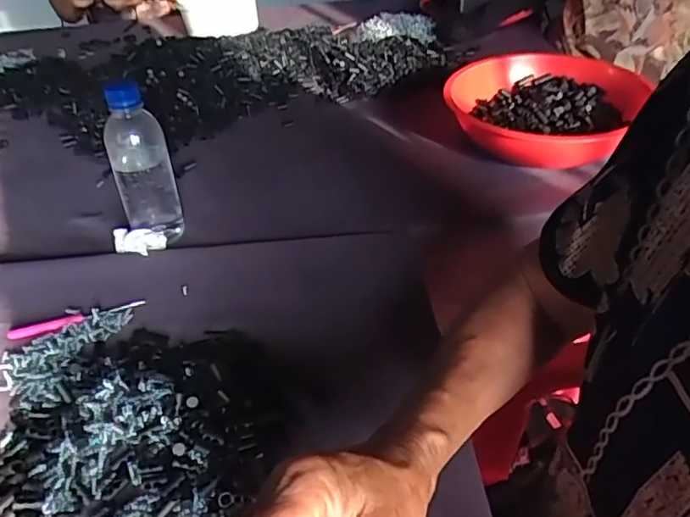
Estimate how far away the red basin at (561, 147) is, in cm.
72.2
